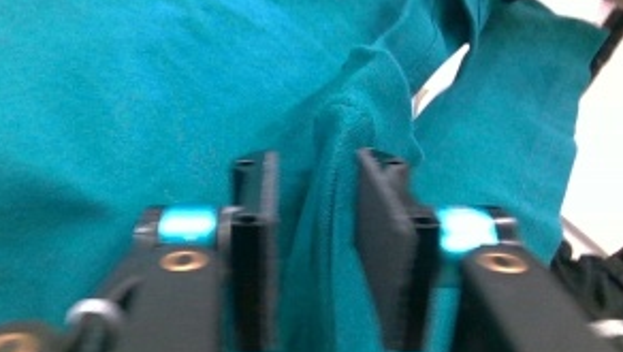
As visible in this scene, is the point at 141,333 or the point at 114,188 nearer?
the point at 141,333

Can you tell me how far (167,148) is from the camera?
0.165 meters

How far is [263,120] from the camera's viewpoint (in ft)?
0.590

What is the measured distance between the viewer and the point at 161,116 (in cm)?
16.9

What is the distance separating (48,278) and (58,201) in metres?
0.024

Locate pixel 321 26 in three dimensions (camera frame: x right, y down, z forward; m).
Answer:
(0.004, -0.068, 0.214)

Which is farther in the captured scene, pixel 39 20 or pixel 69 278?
pixel 39 20

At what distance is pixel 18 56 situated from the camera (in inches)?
6.12

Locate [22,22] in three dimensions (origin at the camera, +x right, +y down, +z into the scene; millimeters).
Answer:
(-106, -56, 162)

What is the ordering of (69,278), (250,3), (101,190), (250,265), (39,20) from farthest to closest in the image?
(250,3), (39,20), (101,190), (69,278), (250,265)

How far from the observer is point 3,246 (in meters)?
0.121

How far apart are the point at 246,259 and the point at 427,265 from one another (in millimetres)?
32

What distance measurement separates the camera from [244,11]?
20.3cm

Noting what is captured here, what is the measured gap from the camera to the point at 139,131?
16.3 centimetres

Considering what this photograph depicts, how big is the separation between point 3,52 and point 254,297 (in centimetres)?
13.5

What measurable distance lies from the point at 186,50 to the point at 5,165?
0.272 ft

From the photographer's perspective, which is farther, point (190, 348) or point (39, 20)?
point (39, 20)

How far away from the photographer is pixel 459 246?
82 mm

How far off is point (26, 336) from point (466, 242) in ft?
0.231

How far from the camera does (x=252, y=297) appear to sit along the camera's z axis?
0.285 feet

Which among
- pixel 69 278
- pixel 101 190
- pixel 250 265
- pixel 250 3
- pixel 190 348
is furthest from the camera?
pixel 250 3

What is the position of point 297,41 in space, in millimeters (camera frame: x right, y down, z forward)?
(-7, -59, 205)

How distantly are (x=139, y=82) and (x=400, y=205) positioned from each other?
12.2 centimetres
